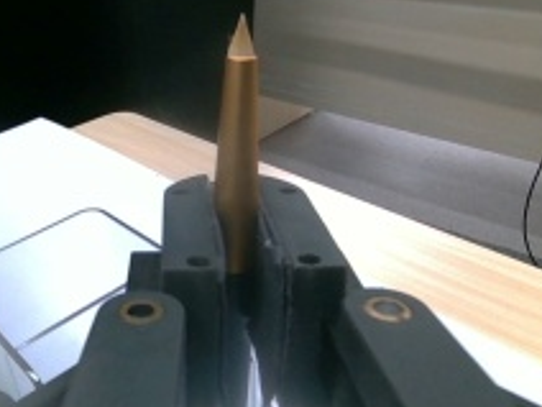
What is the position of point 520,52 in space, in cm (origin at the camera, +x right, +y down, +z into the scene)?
(52.8, -32.6, 128.5)

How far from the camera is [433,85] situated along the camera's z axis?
1.432 meters

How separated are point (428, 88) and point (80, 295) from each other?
137.4 cm

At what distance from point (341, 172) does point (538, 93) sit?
0.686 meters

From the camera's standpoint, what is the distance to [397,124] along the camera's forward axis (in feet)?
5.042

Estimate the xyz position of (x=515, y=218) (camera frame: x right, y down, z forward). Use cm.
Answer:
(64.4, 4.0, 161.6)

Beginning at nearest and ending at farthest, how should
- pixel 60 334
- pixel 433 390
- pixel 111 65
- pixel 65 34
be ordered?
pixel 433 390
pixel 60 334
pixel 65 34
pixel 111 65

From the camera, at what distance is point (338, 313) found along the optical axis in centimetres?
7.5

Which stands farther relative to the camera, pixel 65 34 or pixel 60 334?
pixel 65 34

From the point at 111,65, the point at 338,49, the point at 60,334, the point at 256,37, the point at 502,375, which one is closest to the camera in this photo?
the point at 60,334

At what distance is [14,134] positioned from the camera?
1.700ft

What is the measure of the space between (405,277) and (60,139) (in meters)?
0.334

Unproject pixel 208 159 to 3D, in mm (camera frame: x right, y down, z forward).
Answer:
(-59, -40, 510)

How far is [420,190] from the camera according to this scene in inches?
69.05

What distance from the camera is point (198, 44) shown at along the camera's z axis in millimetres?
1281

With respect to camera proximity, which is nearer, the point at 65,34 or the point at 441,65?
the point at 65,34

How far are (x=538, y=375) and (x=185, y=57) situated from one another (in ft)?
3.749

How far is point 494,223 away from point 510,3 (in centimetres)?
59.2

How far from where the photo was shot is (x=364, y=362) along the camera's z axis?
0.067m

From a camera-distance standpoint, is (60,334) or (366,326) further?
(60,334)

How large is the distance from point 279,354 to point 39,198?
0.379 m

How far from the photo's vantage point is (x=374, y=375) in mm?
64

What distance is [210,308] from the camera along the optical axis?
3.05 inches
